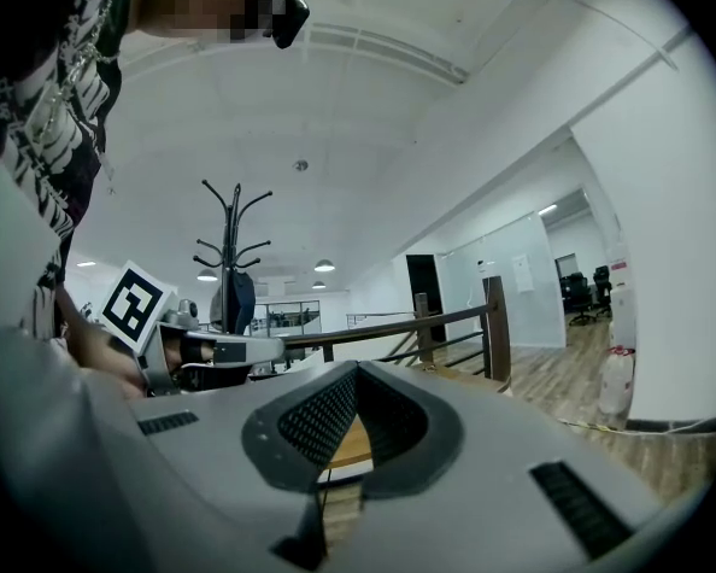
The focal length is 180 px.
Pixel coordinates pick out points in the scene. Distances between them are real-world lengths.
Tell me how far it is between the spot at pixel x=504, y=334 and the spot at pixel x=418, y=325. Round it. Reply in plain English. The Euclidean distance from the spot at pixel x=504, y=334 to the spot at pixel x=418, y=325 measures 1.1 meters.
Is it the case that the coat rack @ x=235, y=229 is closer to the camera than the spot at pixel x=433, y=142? yes
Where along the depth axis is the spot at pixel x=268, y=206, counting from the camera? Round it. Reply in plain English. The distance between the lens and the spot at pixel x=268, y=206 is 3.5 meters.
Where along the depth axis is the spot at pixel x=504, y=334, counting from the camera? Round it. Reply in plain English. Looking through the camera, the spot at pixel x=504, y=334 is about 1.5 meters away.
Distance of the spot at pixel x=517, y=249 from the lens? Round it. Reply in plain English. The spot at pixel x=517, y=249 appears at a camera distance of 2.7 meters.
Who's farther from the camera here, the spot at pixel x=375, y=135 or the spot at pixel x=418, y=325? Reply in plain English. Of the two, the spot at pixel x=375, y=135 and the spot at pixel x=418, y=325, the farther is the spot at pixel x=375, y=135.
